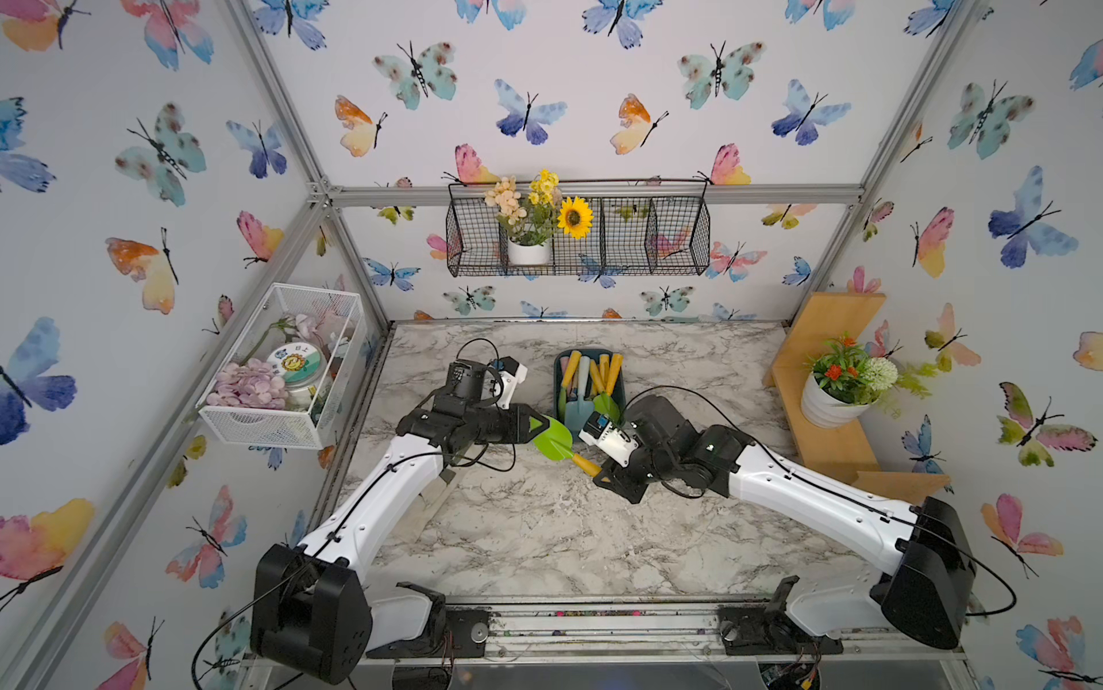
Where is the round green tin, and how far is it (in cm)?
(299, 364), 66.6 cm
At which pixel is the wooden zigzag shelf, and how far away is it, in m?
(805, 320), 0.919 m
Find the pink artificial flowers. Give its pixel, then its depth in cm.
(254, 383), 60.8 cm
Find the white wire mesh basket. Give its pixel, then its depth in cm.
(288, 375), 65.4 cm
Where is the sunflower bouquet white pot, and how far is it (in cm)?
(532, 213), 87.8 cm
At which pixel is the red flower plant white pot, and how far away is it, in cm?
(840, 386), 83.2 cm
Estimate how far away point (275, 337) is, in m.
0.758
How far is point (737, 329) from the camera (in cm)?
122.1
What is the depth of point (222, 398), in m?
0.588
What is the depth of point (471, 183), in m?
0.955
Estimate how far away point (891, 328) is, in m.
0.911
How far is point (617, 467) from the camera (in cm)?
67.1
